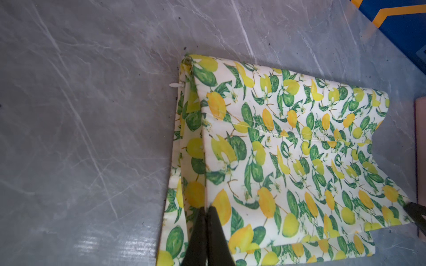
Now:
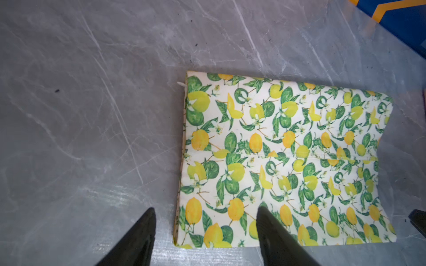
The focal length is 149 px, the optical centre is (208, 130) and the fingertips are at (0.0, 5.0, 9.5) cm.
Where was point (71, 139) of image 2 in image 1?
[21, 169]
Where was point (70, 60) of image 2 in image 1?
[17, 65]
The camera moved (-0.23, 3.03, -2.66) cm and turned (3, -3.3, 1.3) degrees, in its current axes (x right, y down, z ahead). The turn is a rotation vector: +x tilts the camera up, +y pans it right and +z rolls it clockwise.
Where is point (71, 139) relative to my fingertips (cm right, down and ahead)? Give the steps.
Match in image 1: (21, 169)
Lens distortion: small
Without the rotation = (21, 169) rotated by (-3, 3.3, -1.3) degrees = (40, 179)
Parallax in y = 179 - 139 = 40 px
Pixels from centre = 179 - 130 = 49 px
Depth = (focal length · move down - pixels from centre · move ahead) / parallax = (149 · 3.03 - 49 · (-2.66)) / 40 = (451.47 - (-130.34)) / 40 = 581.81 / 40 = 14.5 cm
Right of the camera = (x - centre x) · depth / focal length = (71 - 208) · 14.5 / 149 = -13.3 cm
Down from the camera = (y - centre y) · depth / focal length = (139 - 130) · 14.5 / 149 = 0.9 cm
From the fingertips = (right, down, depth) - fingertips = (-13.3, 0.9, 14.5) - (0.0, 5.0, 9.5) = (-13.3, -4.1, 5.0) cm
Between the fingers? no
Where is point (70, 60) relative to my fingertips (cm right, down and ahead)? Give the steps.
Match in image 1: (17, 65)
Lens distortion: small
Without the rotation = (17, 65) rotated by (-3, 3.3, -1.3) degrees = (40, 82)
Parallax in x = 40 - 70 = -30 px
Pixels from centre = 40 - 208 = -168 px
Depth = (focal length · move right - pixels from centre · move ahead) / parallax = (149 · (-0.23) - (-168) · (-2.66)) / (-30) = (-34.27 - 446.88) / (-30) = -481.15 / (-30) = 16.0 cm
Right of the camera ≈ -14.8 cm
Down from the camera ≈ -7.1 cm
From the fingertips = (right, down, depth) - fingertips = (-14.8, -7.1, 16.0) - (0.0, 5.0, 9.5) = (-14.8, -12.1, 6.5) cm
Between the fingers? no
